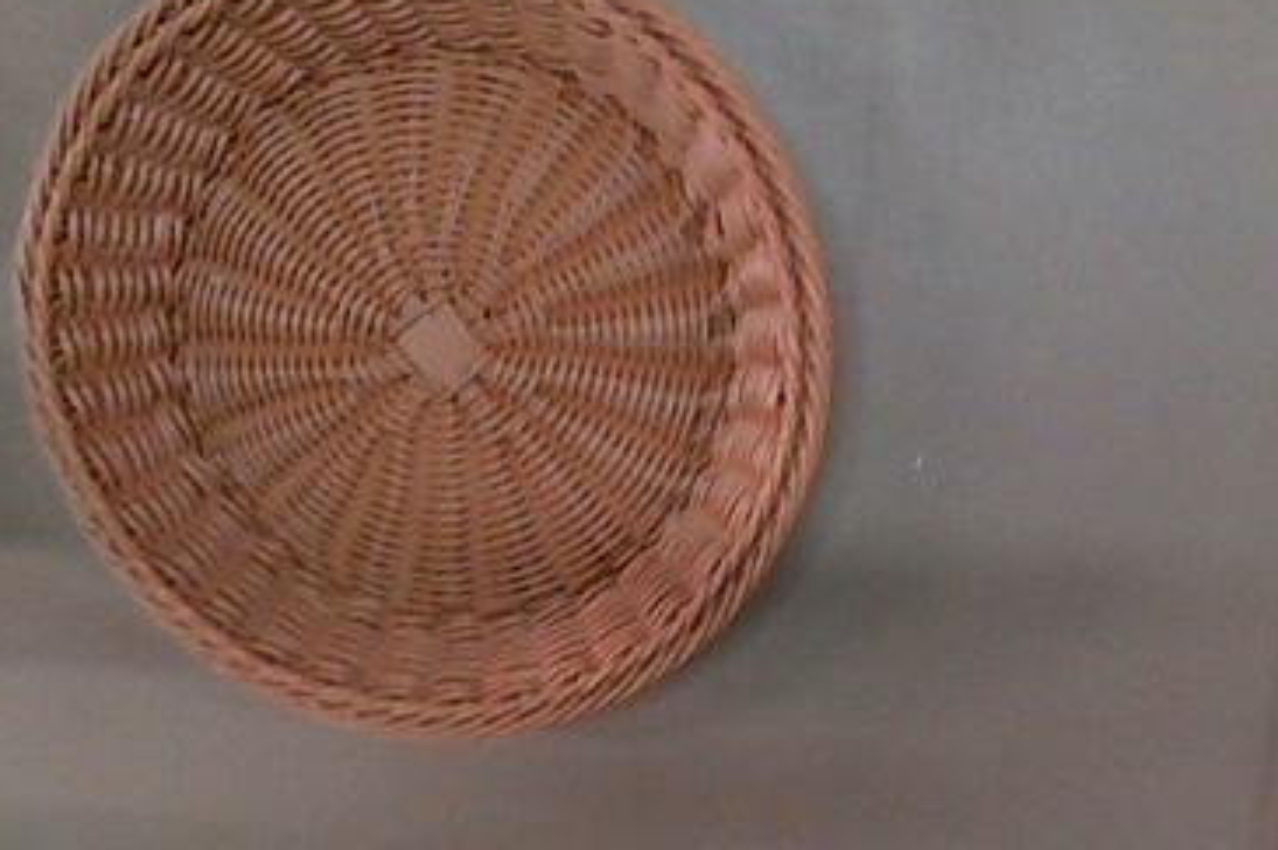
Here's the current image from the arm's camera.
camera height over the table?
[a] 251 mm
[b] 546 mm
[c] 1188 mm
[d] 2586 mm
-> [b]
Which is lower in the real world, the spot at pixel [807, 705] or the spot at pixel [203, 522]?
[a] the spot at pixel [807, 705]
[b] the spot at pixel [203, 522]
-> [a]
